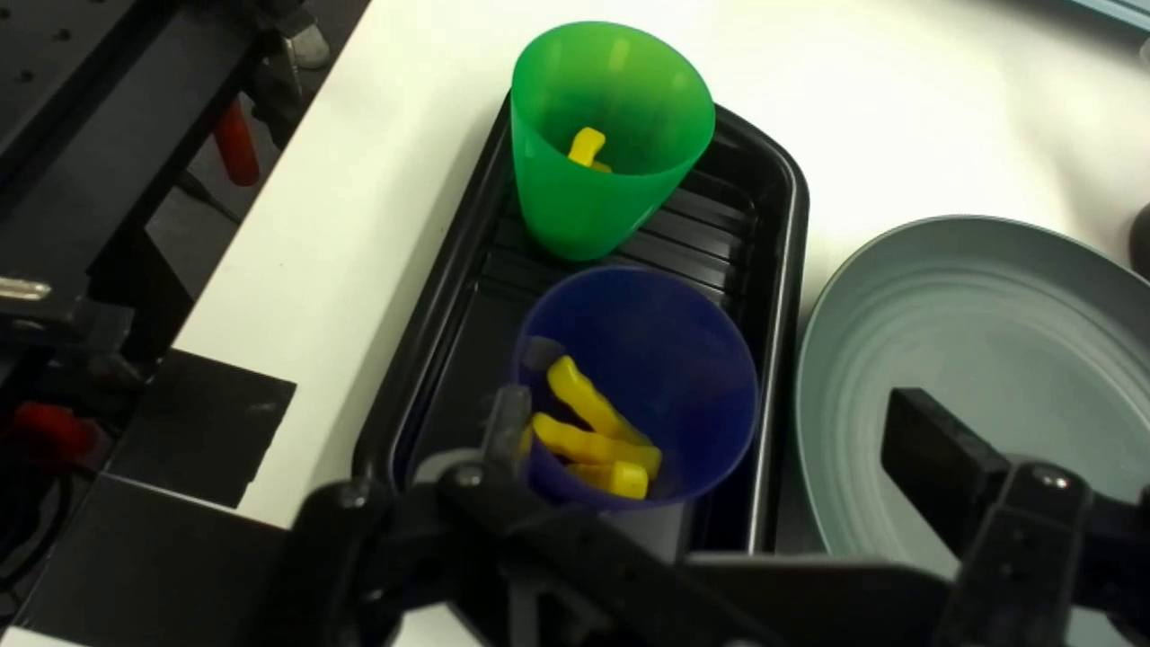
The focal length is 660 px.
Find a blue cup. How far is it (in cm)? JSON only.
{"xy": [657, 347], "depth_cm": 24.1}
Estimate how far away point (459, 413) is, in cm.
26.3
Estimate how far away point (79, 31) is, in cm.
27.8
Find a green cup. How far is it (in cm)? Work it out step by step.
Pixel: (605, 79)
Edge pixels: (522, 209), (664, 43)
Apparent span = √((664 − 522)² + (209 − 43)²) = 218 px
Physical span ≈ 8.7 cm
Depth = focal length × physical span ÷ apparent span = 660 × 8.7 ÷ 218 = 26.3 cm
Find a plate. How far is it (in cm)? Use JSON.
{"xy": [976, 311], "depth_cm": 33.2}
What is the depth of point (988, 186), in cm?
38.6
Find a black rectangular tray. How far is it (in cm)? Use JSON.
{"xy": [724, 234], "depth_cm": 32.9}
